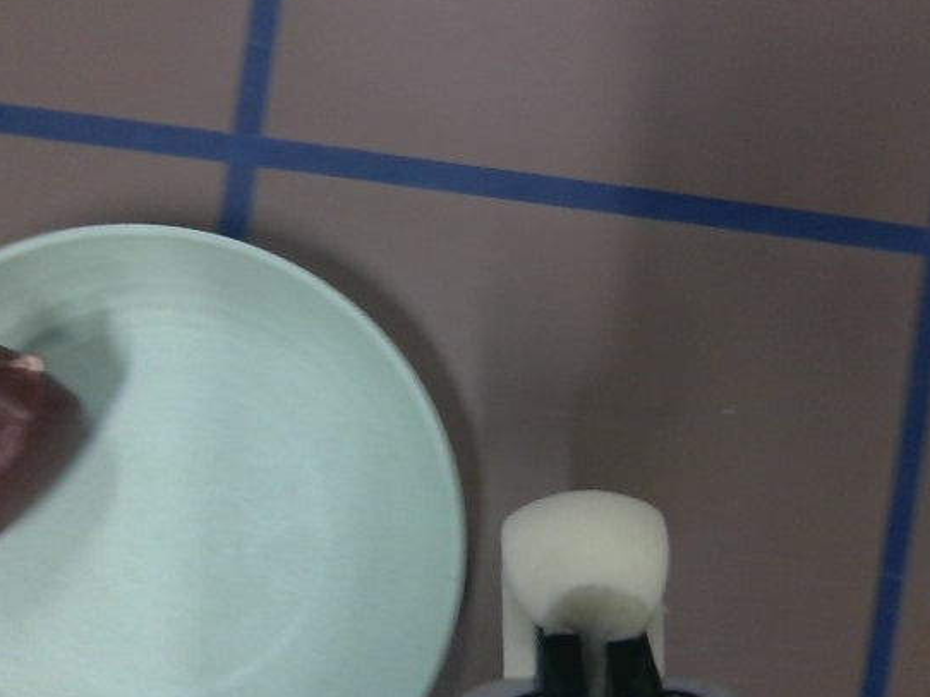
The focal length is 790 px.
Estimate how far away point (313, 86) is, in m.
0.263
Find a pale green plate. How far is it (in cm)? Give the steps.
Location: (230, 589)
Opposite edges: (45, 497), (458, 497)
Size in the image = 458 − 45 = 413 px
Real size ≈ 13.6 cm
Distance from the camera = focal length × real size ÷ size in the image = 790 × 13.6 ÷ 413 = 26.0 cm
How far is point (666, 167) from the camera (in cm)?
27.0
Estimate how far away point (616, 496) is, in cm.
17.4
